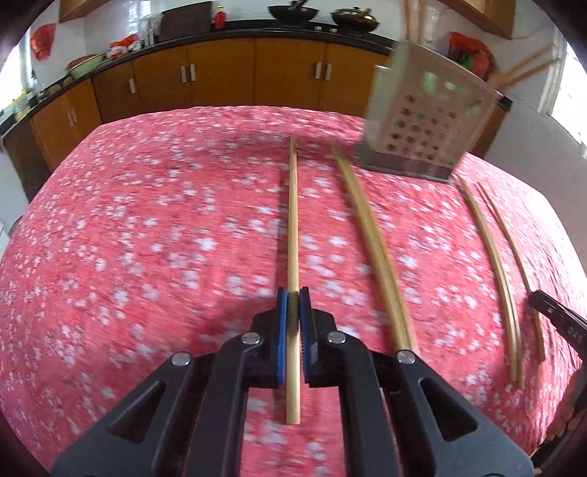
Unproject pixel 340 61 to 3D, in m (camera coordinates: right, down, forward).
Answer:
(0.262, -0.977, 0.936)

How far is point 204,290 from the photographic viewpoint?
12.8cm

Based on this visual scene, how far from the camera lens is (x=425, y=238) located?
6.72 inches

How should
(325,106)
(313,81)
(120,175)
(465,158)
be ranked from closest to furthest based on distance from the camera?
(120,175)
(465,158)
(313,81)
(325,106)

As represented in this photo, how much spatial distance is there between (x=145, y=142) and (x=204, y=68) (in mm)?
1115

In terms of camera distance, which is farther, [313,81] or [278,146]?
[313,81]

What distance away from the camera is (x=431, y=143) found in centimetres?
19.1

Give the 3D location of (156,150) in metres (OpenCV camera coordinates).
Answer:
(-0.161, -0.105, 0.217)

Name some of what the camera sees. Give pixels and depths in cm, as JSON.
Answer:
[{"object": "single bamboo chopstick", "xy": [292, 220], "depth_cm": 16.2}, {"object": "perforated beige utensil holder", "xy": [426, 121], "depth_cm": 17.0}, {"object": "red flowered cloth", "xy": [147, 239], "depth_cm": 14.5}]

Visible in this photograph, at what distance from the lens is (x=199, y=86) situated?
39.45 inches

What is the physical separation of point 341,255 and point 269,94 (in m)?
1.28

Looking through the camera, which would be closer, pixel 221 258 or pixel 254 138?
pixel 221 258

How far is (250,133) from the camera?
0.805 ft

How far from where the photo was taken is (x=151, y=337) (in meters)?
0.10

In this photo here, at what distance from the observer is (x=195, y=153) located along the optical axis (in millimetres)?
215

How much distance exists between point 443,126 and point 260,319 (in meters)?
0.24

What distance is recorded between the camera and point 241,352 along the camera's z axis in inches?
2.71

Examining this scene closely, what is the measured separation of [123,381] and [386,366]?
0.14 meters
